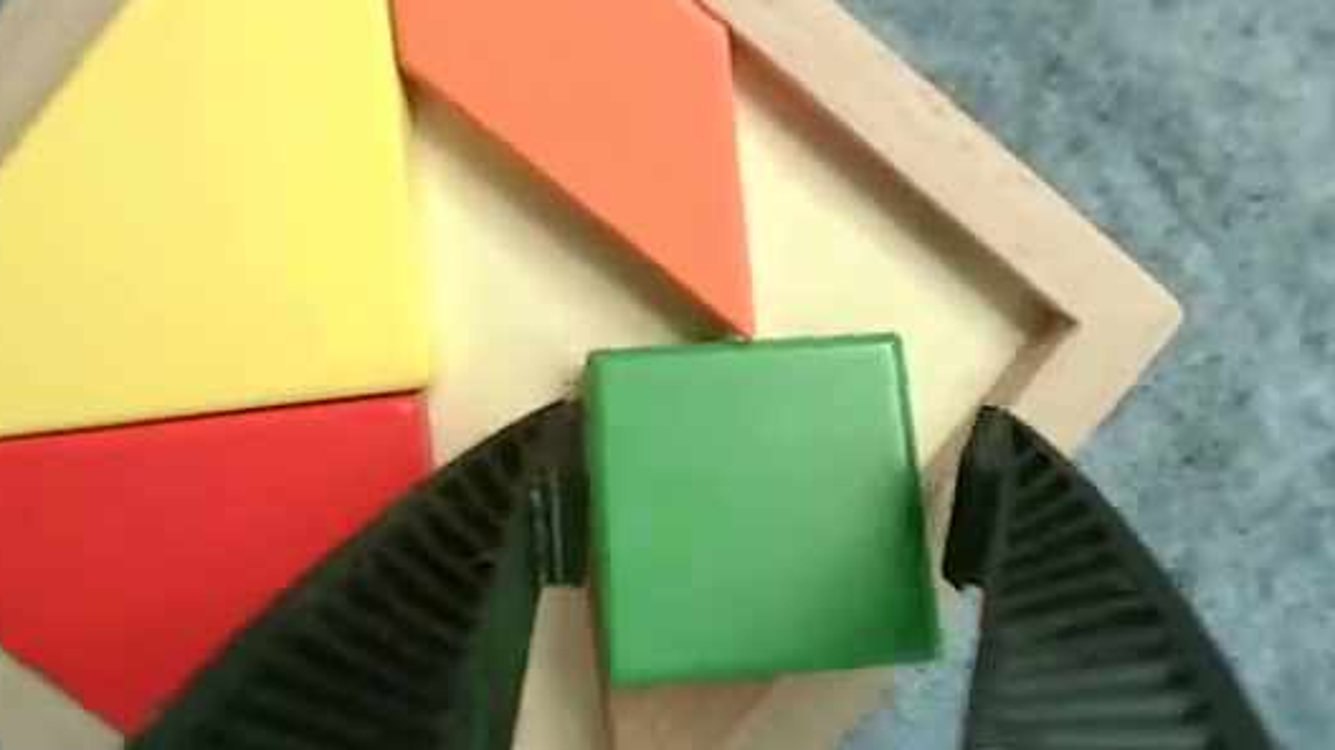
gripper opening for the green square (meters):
0.035
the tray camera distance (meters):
0.128
